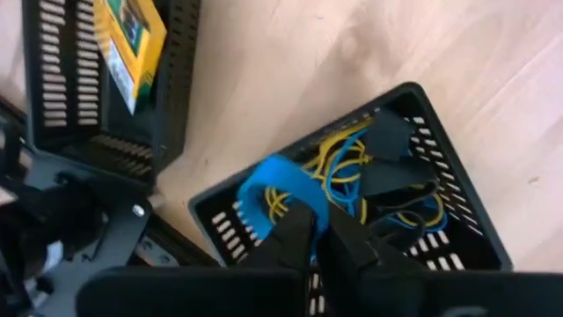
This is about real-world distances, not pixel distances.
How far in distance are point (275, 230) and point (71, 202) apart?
8.81 inches

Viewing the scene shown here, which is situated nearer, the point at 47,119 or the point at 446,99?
the point at 446,99

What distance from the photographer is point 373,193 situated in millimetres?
176

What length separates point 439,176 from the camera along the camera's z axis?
0.532 feet

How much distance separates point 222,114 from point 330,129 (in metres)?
0.108

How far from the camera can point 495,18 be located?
0.167 m

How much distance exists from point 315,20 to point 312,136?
0.091 m

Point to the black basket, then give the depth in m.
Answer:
(457, 230), 0.175 m

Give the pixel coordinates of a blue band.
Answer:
(267,180)

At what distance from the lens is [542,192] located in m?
0.180

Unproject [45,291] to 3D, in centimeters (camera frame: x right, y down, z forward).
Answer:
(-25.1, 13.7, 29.6)

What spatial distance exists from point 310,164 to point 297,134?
0.085ft

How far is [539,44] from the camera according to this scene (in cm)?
16.4

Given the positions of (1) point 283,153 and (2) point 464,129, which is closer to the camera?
(1) point 283,153

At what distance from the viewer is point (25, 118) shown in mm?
279

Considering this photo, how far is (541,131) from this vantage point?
173 millimetres

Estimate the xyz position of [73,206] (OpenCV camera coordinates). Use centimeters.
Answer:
(-16.7, 3.6, 22.3)

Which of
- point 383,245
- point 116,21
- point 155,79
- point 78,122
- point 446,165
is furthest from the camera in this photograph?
point 78,122

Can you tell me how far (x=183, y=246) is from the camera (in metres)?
0.252
